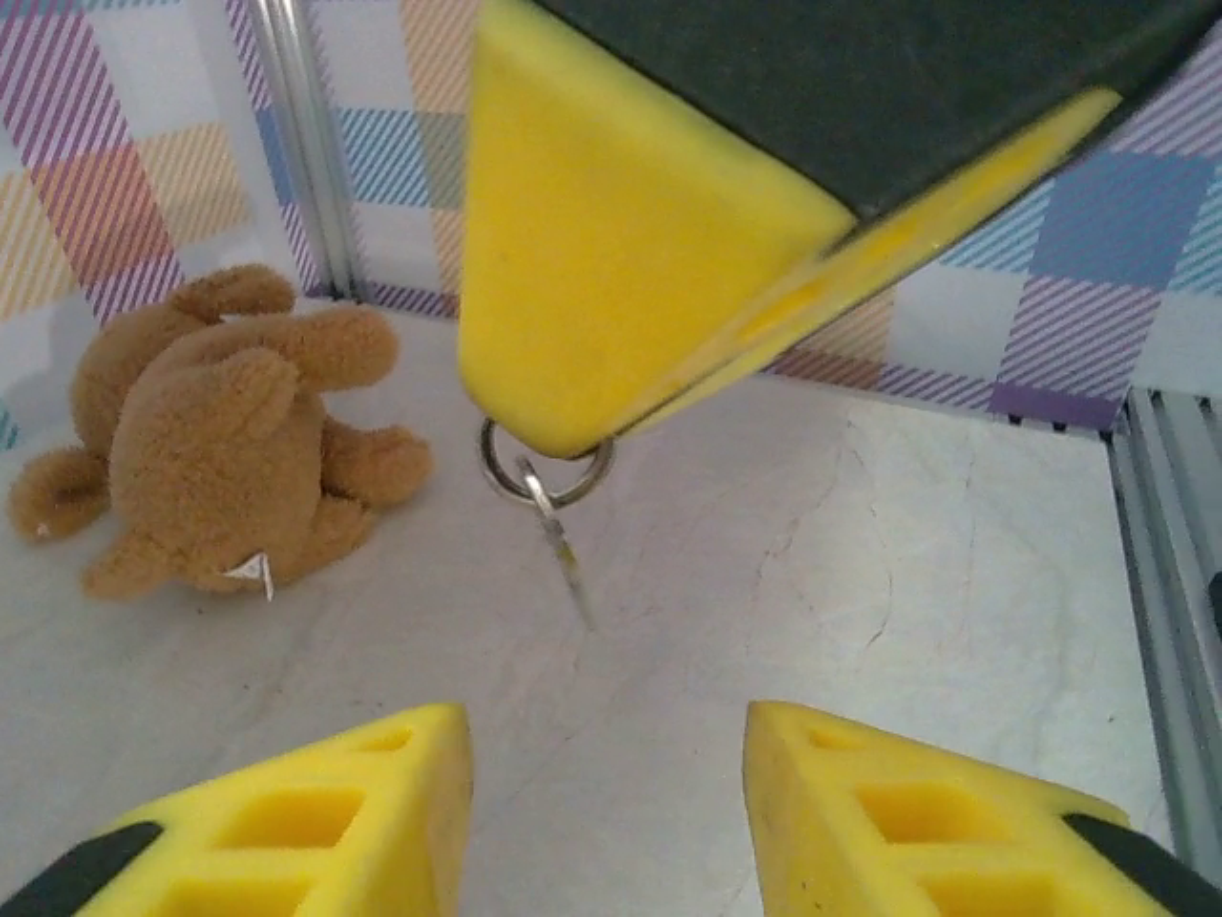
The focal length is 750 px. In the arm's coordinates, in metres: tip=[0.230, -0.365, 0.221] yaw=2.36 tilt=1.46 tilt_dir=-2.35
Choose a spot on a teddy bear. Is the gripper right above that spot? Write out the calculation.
Teddy bear: at (239, 488)
Where the gripper would land: (606, 745)
Offset right in the picture ≈ -0.176 m
Offset up in the picture ≈ 0.238 m
Picture right, in the arm's axes = (cos(yaw), sin(yaw)) = (cos(2.36), sin(2.36)) = (-0.710, 0.704)
Picture up, in the arm's axes = (-sin(yaw), cos(yaw)) = (-0.704, -0.710)
Move = offset right · picture right + offset up · picture up = -0.176 · (-0.710, 0.704) + 0.238 · (-0.704, -0.710) = (-0.043, -0.293) m
Goal = tip + move = (0.230, -0.365) + (-0.043, -0.293) = (0.187, -0.658) m
Length of the move = √((-0.043)² + (-0.293)²) = 0.296 m
Lined up (within 0.02 m)? 0.296 ≥ 0.02, so no
